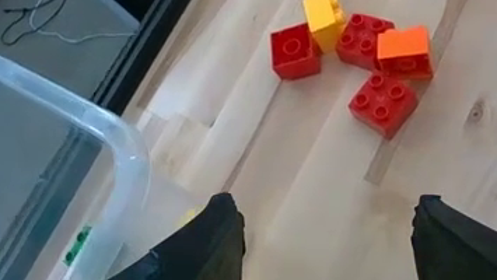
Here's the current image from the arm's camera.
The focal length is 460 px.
Packing a shelf left to right in the order shown in the photo, does the orange block near 403,45 go in after or before the yellow block near 326,18?

after

After trading the spots of the orange block near 403,45 and the yellow block near 326,18, which way would the orange block near 403,45 have moved in the picture, left or right?

left

If the next step is backing off from the red block near 385,101, which way, left or right in the camera image, should the gripper head?

left

